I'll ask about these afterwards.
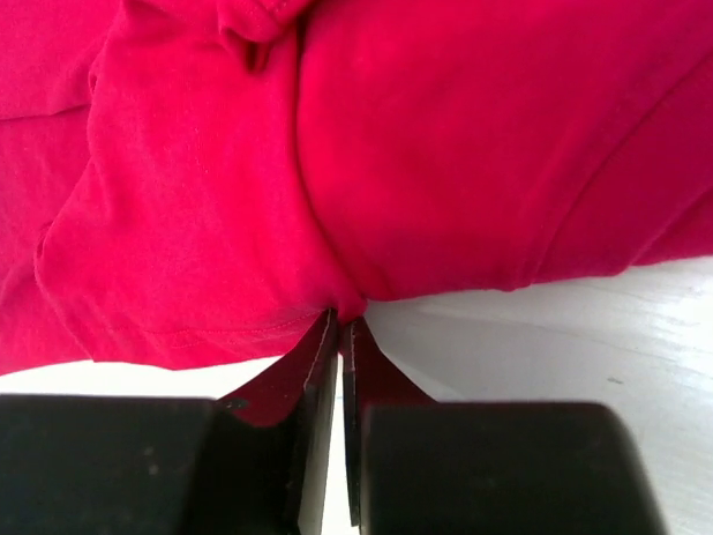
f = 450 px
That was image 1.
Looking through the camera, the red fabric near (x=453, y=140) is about 10 cm away.
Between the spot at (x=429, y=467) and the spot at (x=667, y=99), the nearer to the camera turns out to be the spot at (x=429, y=467).
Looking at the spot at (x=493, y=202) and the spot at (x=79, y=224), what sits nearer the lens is the spot at (x=493, y=202).
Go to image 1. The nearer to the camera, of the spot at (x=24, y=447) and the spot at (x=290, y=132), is the spot at (x=24, y=447).
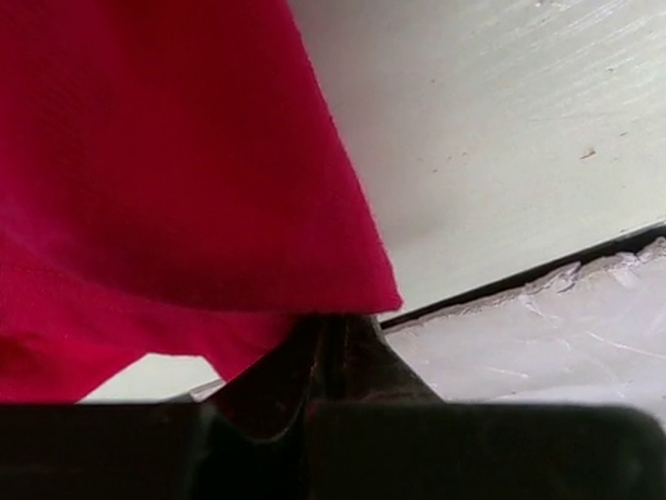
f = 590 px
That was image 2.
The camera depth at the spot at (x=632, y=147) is 11 cm.
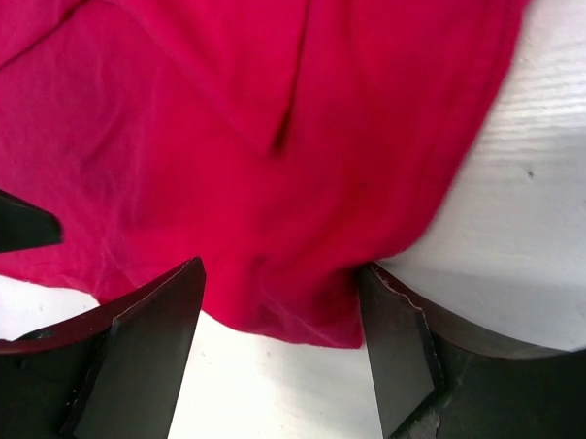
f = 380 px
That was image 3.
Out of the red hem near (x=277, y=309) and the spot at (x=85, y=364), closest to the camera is the spot at (x=85, y=364).
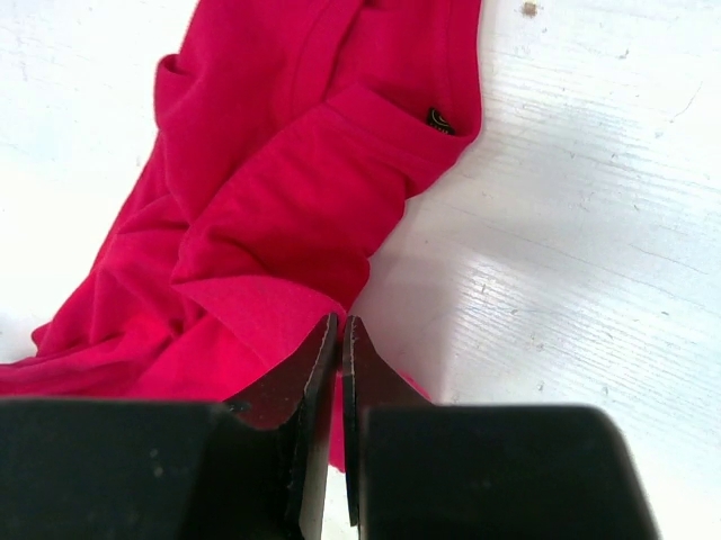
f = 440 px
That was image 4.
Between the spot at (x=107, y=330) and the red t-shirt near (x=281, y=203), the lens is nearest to the red t-shirt near (x=281, y=203).
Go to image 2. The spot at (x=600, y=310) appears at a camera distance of 16 cm.
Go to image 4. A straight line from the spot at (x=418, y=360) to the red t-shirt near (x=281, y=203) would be 12 cm long.
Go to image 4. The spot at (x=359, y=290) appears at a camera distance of 24 cm.
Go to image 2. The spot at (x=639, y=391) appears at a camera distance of 26 cm.
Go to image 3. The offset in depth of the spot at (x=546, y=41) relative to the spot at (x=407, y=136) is -2 cm.
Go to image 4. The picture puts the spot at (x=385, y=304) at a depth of 25 cm.
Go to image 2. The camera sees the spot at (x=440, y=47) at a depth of 8 cm.
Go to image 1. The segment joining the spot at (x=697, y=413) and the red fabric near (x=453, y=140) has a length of 8 cm.
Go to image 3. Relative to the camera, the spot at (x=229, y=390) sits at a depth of 21 cm.
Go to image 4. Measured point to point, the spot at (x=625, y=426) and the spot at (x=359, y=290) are 15 cm apart.
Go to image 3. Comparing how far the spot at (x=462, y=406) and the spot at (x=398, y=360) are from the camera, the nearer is the spot at (x=462, y=406).
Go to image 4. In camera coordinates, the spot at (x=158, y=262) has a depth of 26 cm.
